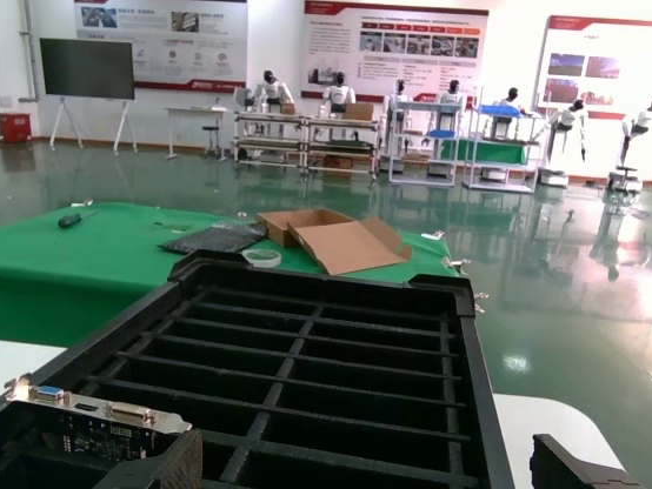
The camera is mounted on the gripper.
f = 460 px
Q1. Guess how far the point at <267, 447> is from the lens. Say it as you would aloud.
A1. thirty-one centimetres

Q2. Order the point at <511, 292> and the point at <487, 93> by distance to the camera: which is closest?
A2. the point at <511, 292>

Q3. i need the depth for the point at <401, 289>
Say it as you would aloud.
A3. fifty-three centimetres

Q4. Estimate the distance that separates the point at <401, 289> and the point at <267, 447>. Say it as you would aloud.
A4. twenty-seven centimetres

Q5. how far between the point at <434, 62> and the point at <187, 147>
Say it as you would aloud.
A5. four hundred twenty-two centimetres

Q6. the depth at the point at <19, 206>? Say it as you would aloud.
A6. four hundred seventeen centimetres

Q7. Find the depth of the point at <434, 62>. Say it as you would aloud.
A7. seven hundred twenty-five centimetres

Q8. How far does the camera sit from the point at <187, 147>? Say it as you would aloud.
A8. seven hundred sixty-eight centimetres

